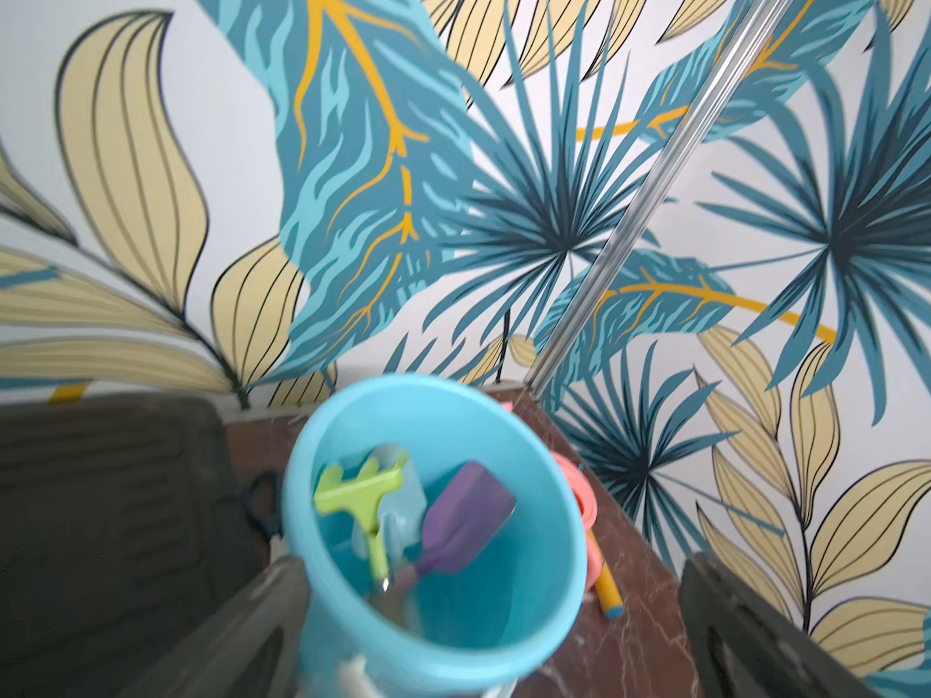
(1) Compute the distance along the gripper's forward axis from the finger tips to the bucket seen at [500, 612].
1. 0.03 meters 2. 0.13 meters 3. 0.02 meters 4. 0.07 meters
Solution: 2
